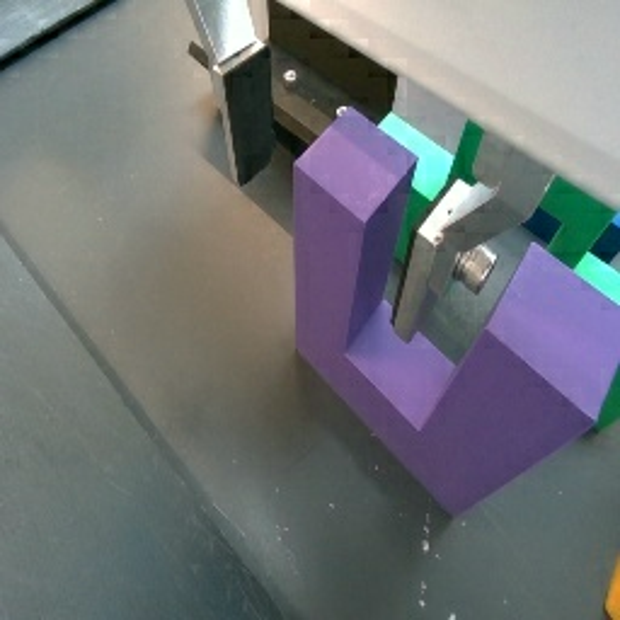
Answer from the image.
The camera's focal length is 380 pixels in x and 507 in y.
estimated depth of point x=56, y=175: 0.262 meters
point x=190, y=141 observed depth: 0.276 meters
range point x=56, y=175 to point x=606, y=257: 0.357 meters
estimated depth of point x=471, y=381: 0.115 meters
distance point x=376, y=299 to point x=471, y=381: 0.062 meters
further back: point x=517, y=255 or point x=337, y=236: Point x=517, y=255
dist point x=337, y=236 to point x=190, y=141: 0.191 meters
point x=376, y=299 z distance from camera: 0.170 meters
